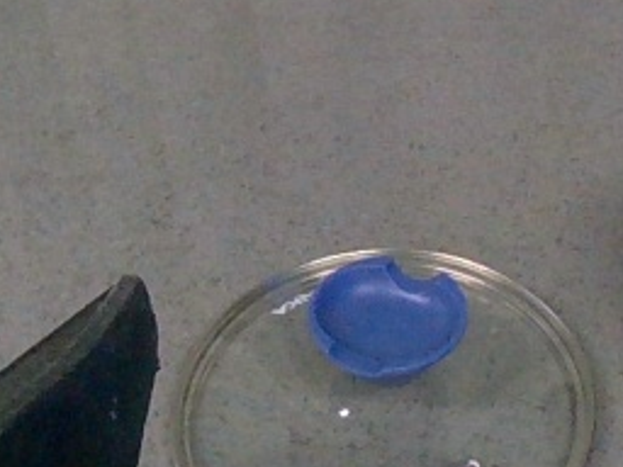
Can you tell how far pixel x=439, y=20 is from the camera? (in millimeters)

674 millimeters

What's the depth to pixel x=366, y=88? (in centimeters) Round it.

61 centimeters

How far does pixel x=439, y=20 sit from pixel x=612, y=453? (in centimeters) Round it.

38 centimeters

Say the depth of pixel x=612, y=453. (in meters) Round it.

0.38 meters

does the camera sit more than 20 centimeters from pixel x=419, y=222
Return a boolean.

true

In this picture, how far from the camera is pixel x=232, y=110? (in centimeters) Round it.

59 centimeters

